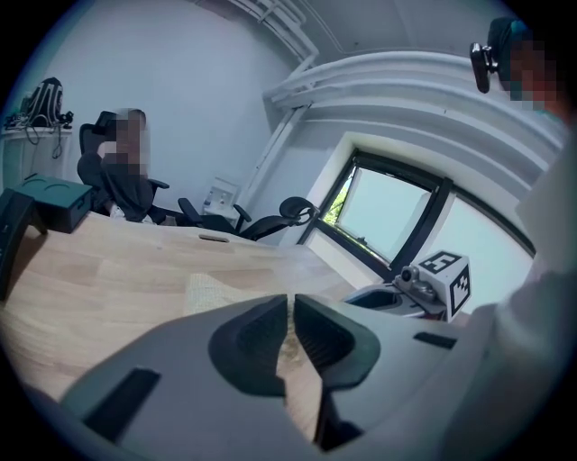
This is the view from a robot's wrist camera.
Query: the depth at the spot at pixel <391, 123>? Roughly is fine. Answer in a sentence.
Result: The distance from the camera to the spot at pixel <391, 123> is 77 centimetres.
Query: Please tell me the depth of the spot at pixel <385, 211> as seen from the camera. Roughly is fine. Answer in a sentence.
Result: Along the camera's viewing axis, the spot at pixel <385, 211> is 116 centimetres out.
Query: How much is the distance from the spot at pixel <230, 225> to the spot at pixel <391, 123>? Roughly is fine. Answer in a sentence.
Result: The real-world distance between the spot at pixel <230, 225> and the spot at pixel <391, 123> is approximately 168 centimetres.
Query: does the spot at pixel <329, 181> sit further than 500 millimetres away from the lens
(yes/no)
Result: Yes
